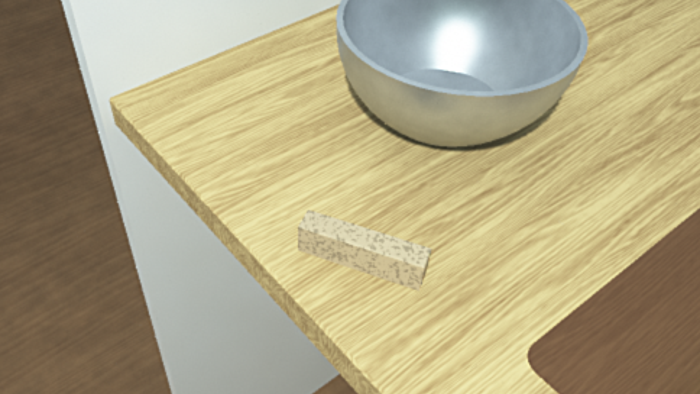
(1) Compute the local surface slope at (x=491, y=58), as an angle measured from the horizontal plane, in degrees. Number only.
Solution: 50
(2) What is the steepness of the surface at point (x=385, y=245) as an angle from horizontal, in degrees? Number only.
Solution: 1
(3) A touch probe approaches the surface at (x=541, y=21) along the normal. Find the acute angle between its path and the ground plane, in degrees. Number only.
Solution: 12
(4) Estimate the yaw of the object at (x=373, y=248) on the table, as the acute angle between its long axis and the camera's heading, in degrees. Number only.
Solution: 73
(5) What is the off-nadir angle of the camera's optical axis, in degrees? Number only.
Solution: 44
